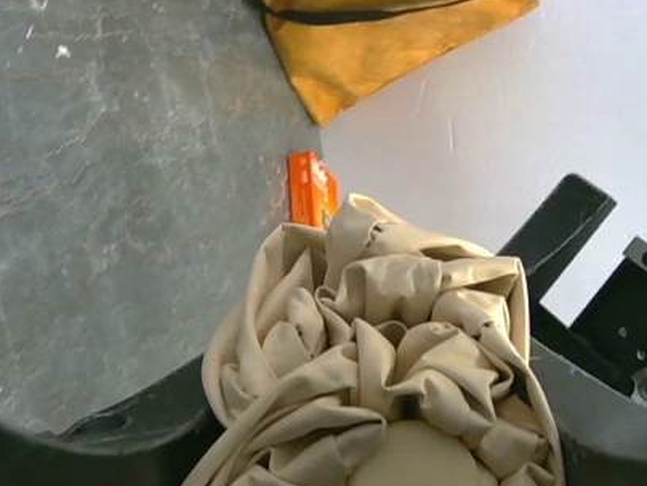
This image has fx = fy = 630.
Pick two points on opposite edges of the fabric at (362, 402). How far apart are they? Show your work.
Physical size ~ 4.5 cm
Edges: (210, 402), (545, 402)
Size in pixels = 545 - 210 = 335 px
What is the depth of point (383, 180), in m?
0.83
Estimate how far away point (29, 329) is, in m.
0.26
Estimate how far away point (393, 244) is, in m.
0.10
